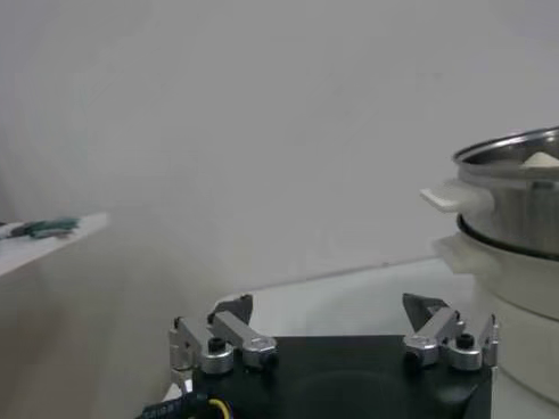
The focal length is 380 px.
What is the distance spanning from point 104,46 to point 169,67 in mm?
111

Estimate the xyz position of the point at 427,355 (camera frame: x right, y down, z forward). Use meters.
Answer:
(0.061, 0.060, 0.149)

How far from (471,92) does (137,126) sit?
577 millimetres

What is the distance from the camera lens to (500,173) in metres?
0.289

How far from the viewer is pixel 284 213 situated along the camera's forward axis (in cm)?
68.5

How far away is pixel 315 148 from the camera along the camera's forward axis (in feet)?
2.139

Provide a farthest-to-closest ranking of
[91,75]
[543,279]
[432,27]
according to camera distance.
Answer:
[91,75] > [432,27] > [543,279]

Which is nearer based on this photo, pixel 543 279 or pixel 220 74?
pixel 543 279

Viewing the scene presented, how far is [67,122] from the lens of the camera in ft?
2.224

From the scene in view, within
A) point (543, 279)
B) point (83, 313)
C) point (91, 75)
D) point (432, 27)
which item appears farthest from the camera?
point (83, 313)

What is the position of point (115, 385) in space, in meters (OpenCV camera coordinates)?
(-0.340, 0.366, 0.801)

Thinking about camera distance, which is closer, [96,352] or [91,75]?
[91,75]

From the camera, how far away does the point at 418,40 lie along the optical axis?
596 mm

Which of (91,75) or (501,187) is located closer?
(501,187)

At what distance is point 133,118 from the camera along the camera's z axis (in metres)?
0.667

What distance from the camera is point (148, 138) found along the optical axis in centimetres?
67.3

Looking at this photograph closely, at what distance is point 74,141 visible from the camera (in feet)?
2.248

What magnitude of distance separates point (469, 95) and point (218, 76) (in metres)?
0.426

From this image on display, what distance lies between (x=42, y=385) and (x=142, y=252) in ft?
1.254

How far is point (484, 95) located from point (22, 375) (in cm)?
105.0

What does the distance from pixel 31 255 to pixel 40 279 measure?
35.6 cm

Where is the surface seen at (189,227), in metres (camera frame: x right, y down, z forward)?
(-0.164, 0.033, 0.706)

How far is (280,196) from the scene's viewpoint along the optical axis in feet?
2.224
